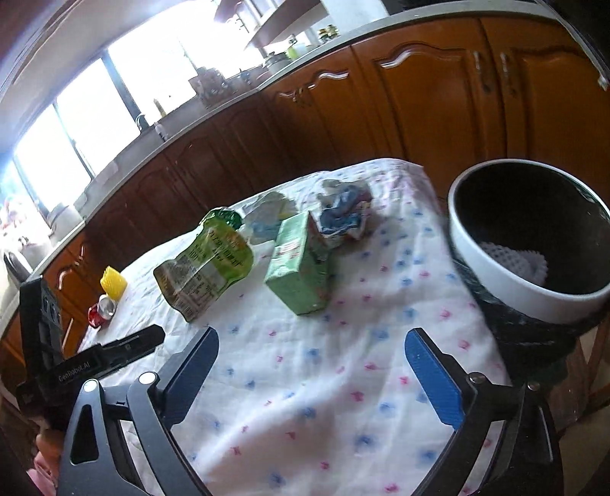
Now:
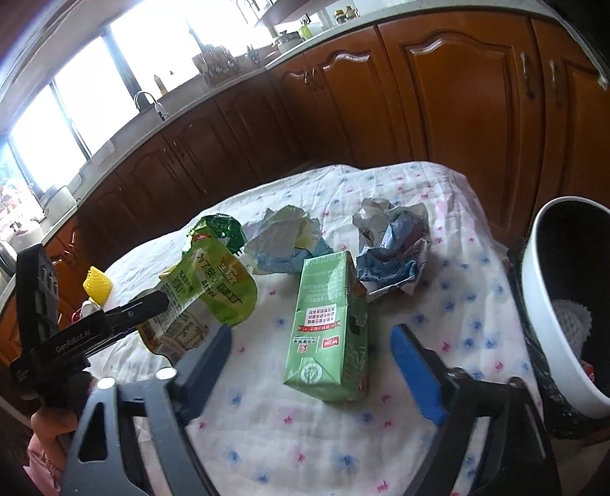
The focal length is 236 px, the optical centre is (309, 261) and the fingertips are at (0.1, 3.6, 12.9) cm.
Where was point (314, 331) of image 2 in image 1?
[285, 253]
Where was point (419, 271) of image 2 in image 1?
[361, 221]
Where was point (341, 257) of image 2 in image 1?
[305, 214]
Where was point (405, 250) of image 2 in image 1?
[352, 210]
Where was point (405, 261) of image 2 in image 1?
[350, 216]
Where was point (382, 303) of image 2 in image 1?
[340, 248]
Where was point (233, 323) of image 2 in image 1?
[235, 280]
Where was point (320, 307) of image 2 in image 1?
[290, 242]
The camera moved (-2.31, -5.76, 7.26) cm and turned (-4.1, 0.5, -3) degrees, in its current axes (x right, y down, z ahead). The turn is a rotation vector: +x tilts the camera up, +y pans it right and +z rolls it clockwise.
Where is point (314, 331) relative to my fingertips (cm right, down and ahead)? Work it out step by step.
In image 1: (285, 253)
Lens distortion: small
Corrected for the turn = (285, 253) rotated by (4.1, -0.5, 3) degrees = (284, 235)
Shift in y = 235 - 331 = -96 px
Pixels from centre = 235 - 261 = -26 px
Depth = (focal length · move down - pixels from centre · move ahead) / shift = (236 · (-5.76) - (-26) · 7.26) / (-96) = (-1359.36 - (-188.76)) / (-96) = -1170.6 / (-96) = 12.2 cm
Right of the camera = (x - centre x) · depth / focal length = (314 - 309) · 12.2 / 236 = 0.3 cm
Down from the camera = (y - centre y) · depth / focal length = (331 - 261) · 12.2 / 236 = 3.6 cm
From the fingertips = (right, down, depth) - fingertips = (0.3, 3.6, 12.2) - (0.1, 3.6, 12.9) = (0.2, 0.0, -0.7) cm
Between the fingers? yes
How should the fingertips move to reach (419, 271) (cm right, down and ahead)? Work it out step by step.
In image 1: (361, 221)
Lens distortion: small
Corrected for the turn = (361, 221) rotated by (4.1, -0.5, 3) degrees = (362, 206)
Shift in y = 206 - 271 = -65 px
Pixels from centre = 206 - 261 = -55 px
Depth = (focal length · move down - pixels from centre · move ahead) / shift = (236 · (-5.76) - (-55) · 7.26) / (-65) = (-1359.36 - (-399.3)) / (-65) = -960.06 / (-65) = 14.8 cm
Right of the camera ≈ 7.5 cm
Down from the camera ≈ 0.6 cm
From the fingertips = (right, down, depth) - fingertips = (7.5, 0.6, 14.8) - (0.1, 3.6, 12.9) = (7.4, -3.0, 1.9) cm
Between the fingers? no
